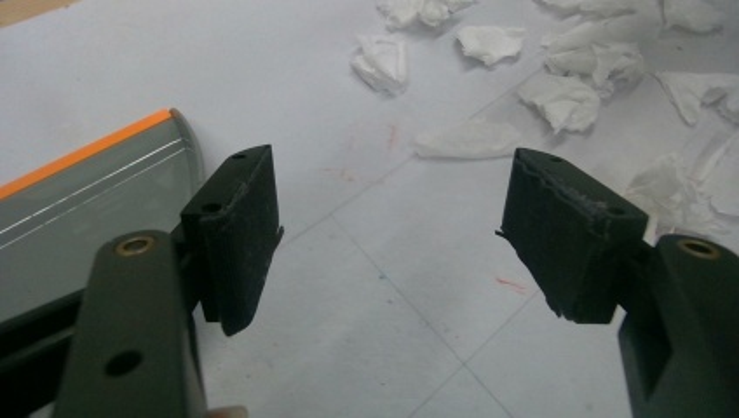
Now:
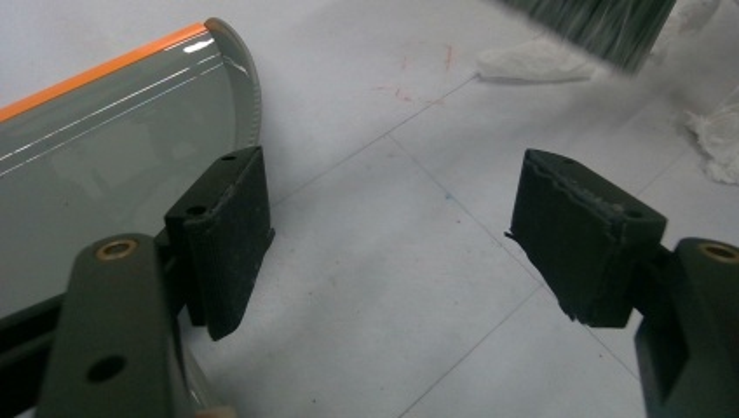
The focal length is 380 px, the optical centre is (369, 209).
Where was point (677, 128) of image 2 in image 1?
hidden
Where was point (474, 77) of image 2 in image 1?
[414, 157]
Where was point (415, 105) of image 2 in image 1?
[358, 185]
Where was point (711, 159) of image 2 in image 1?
hidden
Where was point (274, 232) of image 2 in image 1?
hidden
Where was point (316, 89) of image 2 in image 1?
hidden
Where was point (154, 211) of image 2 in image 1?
hidden
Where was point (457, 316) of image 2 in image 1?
[383, 397]
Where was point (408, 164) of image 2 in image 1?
[347, 244]
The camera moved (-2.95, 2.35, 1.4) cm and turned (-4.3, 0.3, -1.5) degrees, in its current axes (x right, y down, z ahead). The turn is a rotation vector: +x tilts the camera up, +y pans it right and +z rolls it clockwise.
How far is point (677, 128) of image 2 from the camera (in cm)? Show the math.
Match in image 1: hidden, so can't triangulate
Depth: about 17.6 cm
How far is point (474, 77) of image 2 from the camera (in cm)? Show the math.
Match in image 1: (414, 157)
Lens distortion: small
Without the rotation = (414, 157) rotated by (4.3, -0.3, 1.5) degrees = (414, 129)
Shift in x = 414 - 474 = -60 px
Pixels from centre = 414 - 369 = 45 px
Depth = (focal length * move right - pixels from centre * move ahead) / shift = (380 * (-2.95) - 45 * 1.4) / (-60) = (-1121 - 63) / (-60) = -1184 / (-60) = 19.7 cm
